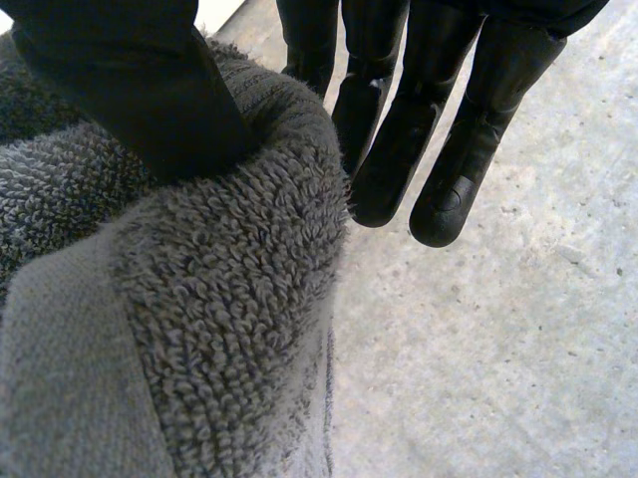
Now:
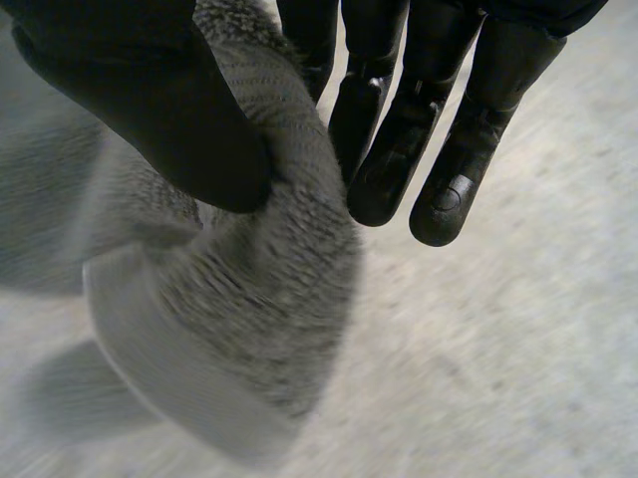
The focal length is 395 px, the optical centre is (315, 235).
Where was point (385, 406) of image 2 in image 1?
[512, 294]
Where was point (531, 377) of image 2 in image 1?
out of view
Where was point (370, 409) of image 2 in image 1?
[499, 297]
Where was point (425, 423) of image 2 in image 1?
[549, 305]
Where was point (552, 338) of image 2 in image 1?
out of view
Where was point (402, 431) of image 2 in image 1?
[528, 312]
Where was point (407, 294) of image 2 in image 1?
[527, 199]
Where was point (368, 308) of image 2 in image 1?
[491, 214]
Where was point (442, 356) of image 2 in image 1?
[563, 249]
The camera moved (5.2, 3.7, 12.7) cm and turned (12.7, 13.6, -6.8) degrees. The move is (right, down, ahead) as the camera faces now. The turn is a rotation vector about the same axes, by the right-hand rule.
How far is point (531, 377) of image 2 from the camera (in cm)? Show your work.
In image 1: out of view, so can't triangulate
Depth by eye ≈ 56.0 cm
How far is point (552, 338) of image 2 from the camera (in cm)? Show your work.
In image 1: out of view, so can't triangulate
Depth by eye ≈ 58.4 cm
